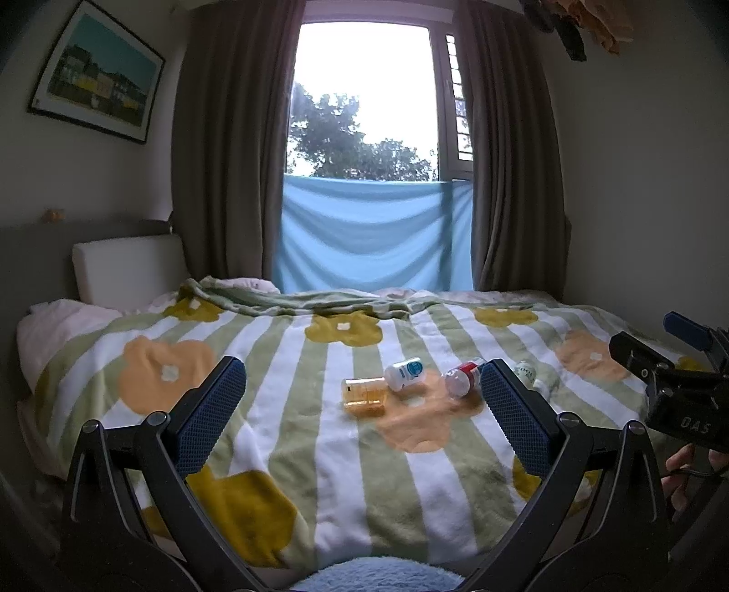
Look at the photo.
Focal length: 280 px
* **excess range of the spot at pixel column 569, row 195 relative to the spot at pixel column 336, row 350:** 1.5 ft
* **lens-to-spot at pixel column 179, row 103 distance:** 3.2 ft
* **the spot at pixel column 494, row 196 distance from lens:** 4.4 ft
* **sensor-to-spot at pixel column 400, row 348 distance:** 2.6 ft
